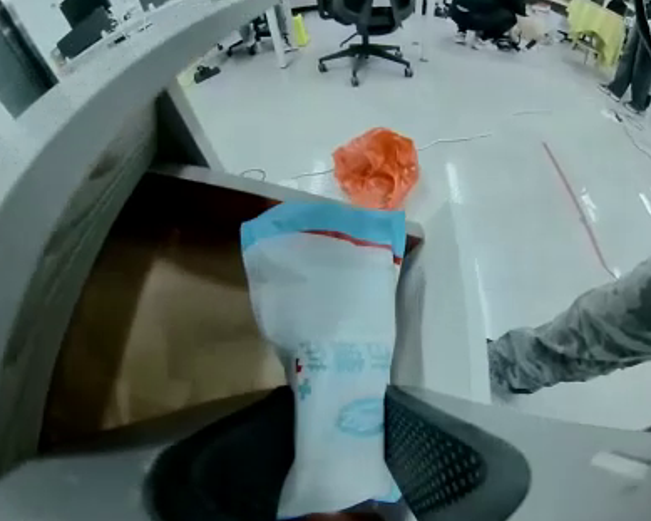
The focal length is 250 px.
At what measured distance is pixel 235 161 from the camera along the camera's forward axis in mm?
1220

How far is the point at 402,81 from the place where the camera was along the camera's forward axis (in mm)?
1427

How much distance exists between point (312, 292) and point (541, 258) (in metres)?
1.016

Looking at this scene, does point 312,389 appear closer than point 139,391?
Yes

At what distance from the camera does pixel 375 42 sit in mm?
1839

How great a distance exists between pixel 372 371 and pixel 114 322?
0.160 meters

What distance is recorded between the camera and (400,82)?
4.658 feet

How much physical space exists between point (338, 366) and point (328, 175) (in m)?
1.054

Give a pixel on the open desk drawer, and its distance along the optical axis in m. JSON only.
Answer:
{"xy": [161, 329], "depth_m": 0.143}

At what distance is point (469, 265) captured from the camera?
4.87 inches

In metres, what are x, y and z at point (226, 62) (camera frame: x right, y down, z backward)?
(-1.005, -1.976, -2.079)

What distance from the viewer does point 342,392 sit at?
9.9 cm

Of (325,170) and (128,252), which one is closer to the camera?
(128,252)

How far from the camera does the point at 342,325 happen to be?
4.26 inches

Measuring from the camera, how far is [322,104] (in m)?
1.379

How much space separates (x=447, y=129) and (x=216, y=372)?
1.416 metres

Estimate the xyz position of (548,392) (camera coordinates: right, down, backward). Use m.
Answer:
(0.644, 0.386, -0.529)
